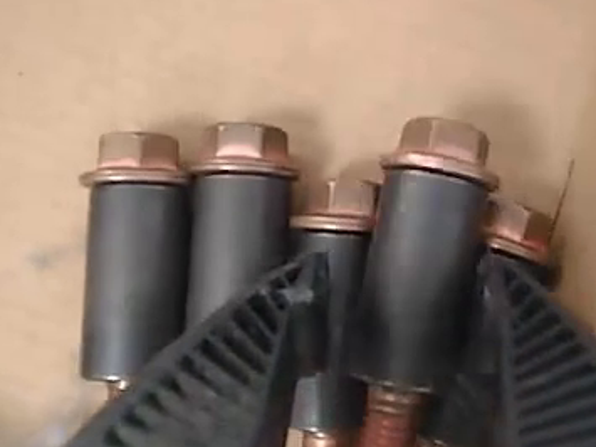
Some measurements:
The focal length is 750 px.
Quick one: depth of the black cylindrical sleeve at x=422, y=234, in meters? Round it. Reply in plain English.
Measured from the camera, the black cylindrical sleeve at x=422, y=234 is 0.12 m away.
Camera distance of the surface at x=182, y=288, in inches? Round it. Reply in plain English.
In this image, the depth of the surface at x=182, y=288 is roughly 6 in.
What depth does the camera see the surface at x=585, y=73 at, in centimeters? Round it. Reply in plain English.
The surface at x=585, y=73 is at a depth of 15 cm.
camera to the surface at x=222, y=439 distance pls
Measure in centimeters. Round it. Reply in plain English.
The distance between the lens and the surface at x=222, y=439 is 9 cm.
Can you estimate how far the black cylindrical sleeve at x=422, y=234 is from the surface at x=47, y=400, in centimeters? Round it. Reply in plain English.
Straight-line distance, the surface at x=47, y=400 to the black cylindrical sleeve at x=422, y=234: 8 cm.
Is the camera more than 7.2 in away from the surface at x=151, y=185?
No
